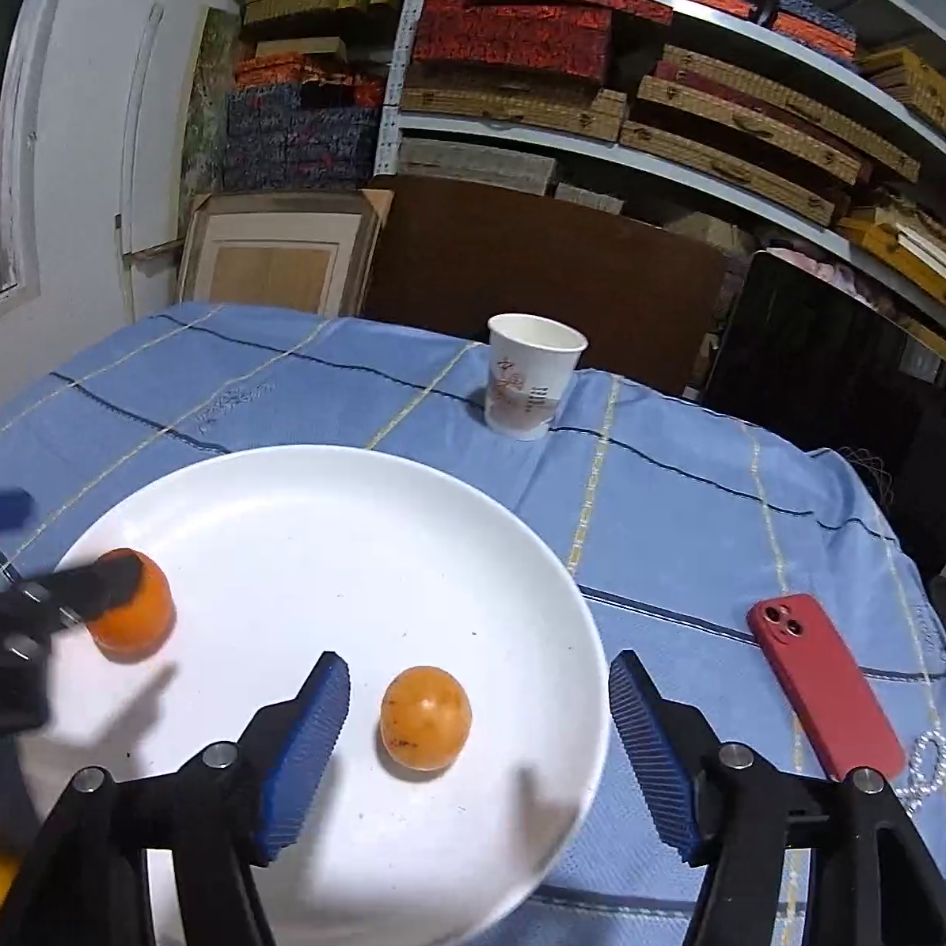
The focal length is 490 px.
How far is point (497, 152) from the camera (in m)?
0.903
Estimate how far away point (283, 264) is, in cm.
105.6
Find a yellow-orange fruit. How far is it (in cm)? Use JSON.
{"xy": [426, 729], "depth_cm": 15.2}
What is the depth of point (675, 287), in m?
0.952
